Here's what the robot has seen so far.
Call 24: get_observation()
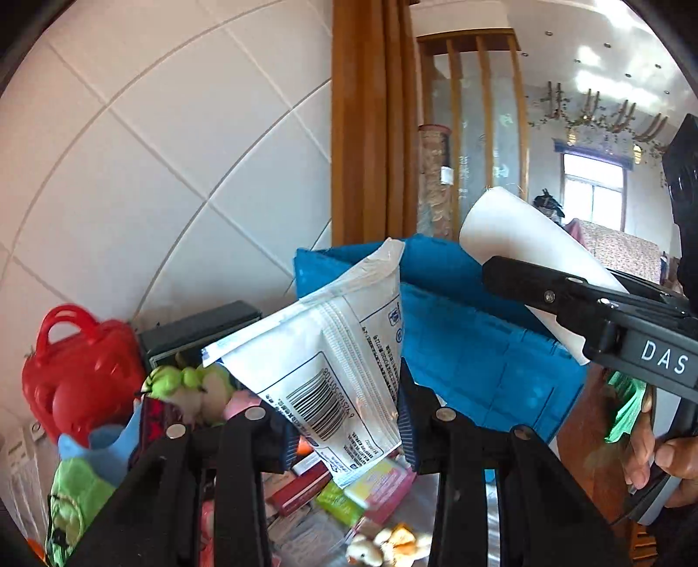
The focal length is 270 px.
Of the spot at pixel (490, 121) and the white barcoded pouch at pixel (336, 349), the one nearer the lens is the white barcoded pouch at pixel (336, 349).
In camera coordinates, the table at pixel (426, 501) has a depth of 316 millimeters.
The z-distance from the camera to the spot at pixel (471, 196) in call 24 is 1427 millimeters.
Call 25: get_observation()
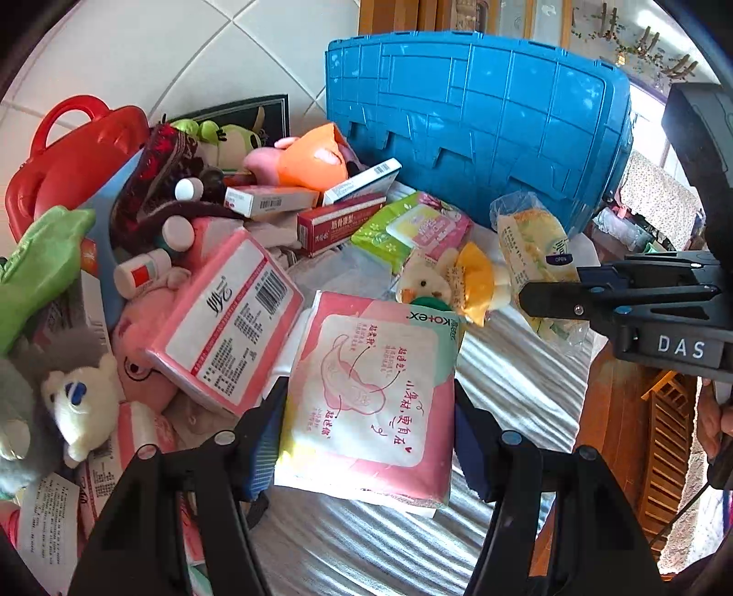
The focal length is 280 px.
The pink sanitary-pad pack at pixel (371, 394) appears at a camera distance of 106 millimeters.
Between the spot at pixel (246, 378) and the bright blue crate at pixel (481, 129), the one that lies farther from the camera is the bright blue crate at pixel (481, 129).
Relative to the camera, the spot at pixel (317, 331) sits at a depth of 123 millimeters.
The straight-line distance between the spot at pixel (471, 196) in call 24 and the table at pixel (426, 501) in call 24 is 1573 millimeters.
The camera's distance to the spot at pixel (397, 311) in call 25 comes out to 126 millimeters.
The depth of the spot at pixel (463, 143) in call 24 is 1347 millimeters.
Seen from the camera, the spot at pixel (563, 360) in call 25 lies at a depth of 239 millimeters.
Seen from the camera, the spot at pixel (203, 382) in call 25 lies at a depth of 142 millimeters.
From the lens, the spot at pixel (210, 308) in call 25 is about 158 millimeters away.
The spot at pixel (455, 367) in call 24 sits 290 millimeters from the camera.
